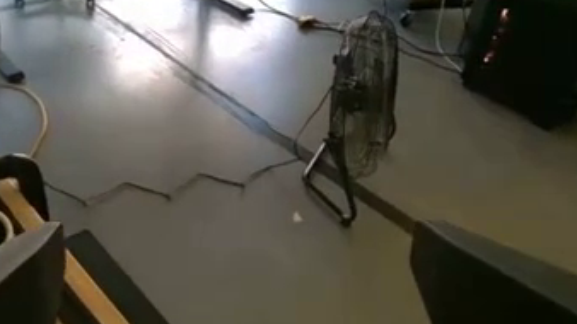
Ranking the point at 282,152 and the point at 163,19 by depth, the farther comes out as the point at 163,19.
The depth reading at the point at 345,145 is 1.87 metres.
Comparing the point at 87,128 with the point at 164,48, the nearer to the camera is the point at 87,128.
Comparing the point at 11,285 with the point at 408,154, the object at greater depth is the point at 408,154.
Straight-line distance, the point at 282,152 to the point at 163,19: 1.29 metres.
